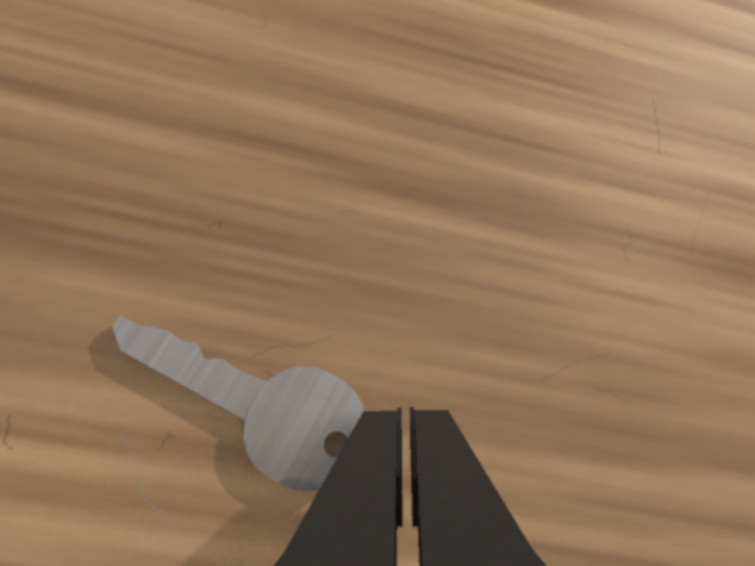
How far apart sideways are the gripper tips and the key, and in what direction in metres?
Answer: left: 0.021
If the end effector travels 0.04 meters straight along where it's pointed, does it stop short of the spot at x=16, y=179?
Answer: No
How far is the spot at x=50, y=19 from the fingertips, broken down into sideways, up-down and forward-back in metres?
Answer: left: 0.062, then up: 0.061, then forward: 0.033
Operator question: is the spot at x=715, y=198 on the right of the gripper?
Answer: Yes
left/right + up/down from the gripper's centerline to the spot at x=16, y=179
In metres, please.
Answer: left: 0.063, then up: 0.035
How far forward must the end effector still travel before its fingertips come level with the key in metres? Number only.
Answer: 0.005
